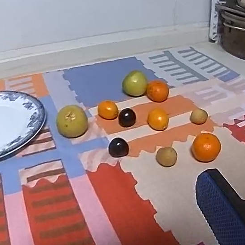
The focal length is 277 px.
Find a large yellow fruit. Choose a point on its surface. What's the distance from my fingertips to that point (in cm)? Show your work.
Where the fingertips would meet: pixel (81, 163), depth ≈ 13.1 cm
Large yellow fruit: pixel (72, 120), depth ≈ 40.0 cm
Forward = object depth - fingertip depth = 40.0 - 13.1 = 26.9 cm
Right of the fingertips ≈ -1.3 cm
Down from the fingertips ≈ 0.7 cm
Distance = √(forward² + right² + down²) = √(26.9² + (-1.3)² + 0.7²) = 26.9 cm
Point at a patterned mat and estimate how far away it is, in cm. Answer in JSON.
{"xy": [68, 218], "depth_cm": 28.5}
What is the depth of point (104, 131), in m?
0.42
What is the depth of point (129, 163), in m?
0.36
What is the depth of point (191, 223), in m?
0.26
